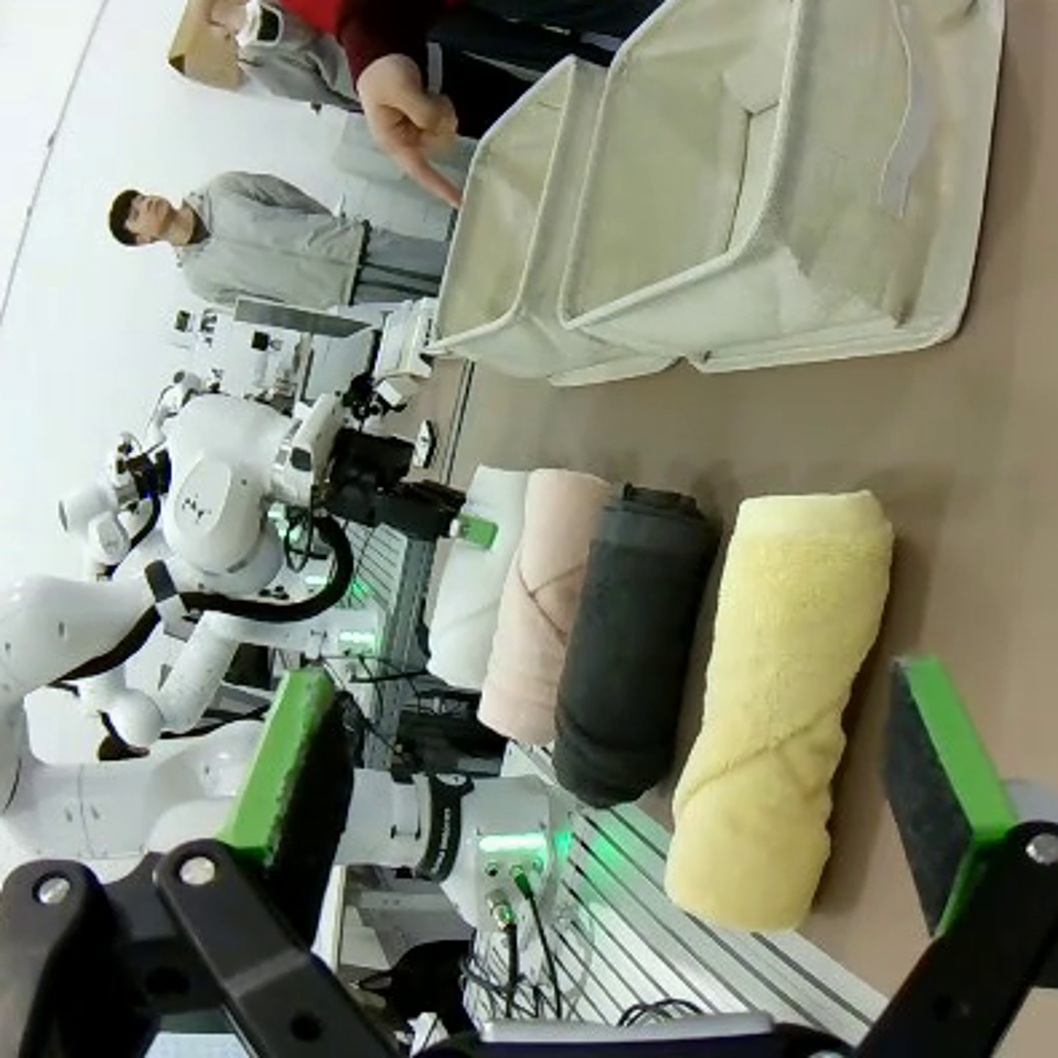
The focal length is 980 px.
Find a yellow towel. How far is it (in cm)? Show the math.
Location: (807, 555)
Edge pixels: (709, 690), (839, 718)
Apparent span = sqrt((839 - 709)^2 + (718 - 690)^2) = 133 px
Physical span: about 6.5 cm
Distance from the camera = focal length * physical span / apparent span = 980 * 6.5 / 133 = 47.9 cm
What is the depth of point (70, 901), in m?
0.083
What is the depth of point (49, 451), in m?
3.750
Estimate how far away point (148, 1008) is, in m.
0.088
